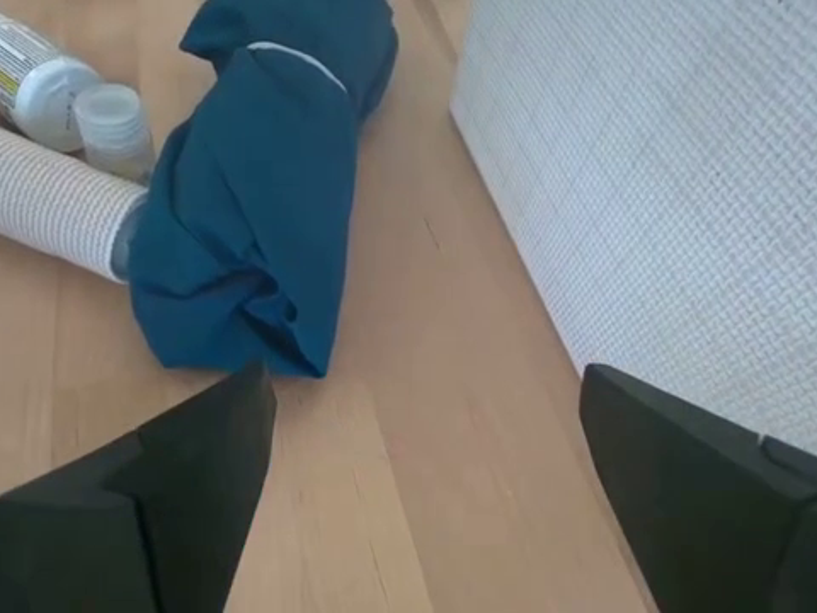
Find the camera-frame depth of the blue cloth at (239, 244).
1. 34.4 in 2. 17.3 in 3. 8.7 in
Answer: 3. 8.7 in
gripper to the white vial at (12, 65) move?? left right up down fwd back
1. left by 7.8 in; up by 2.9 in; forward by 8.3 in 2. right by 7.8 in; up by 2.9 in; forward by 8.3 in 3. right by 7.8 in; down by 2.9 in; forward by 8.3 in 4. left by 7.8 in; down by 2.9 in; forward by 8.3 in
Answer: 1. left by 7.8 in; up by 2.9 in; forward by 8.3 in
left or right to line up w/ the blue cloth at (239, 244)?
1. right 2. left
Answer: 2. left
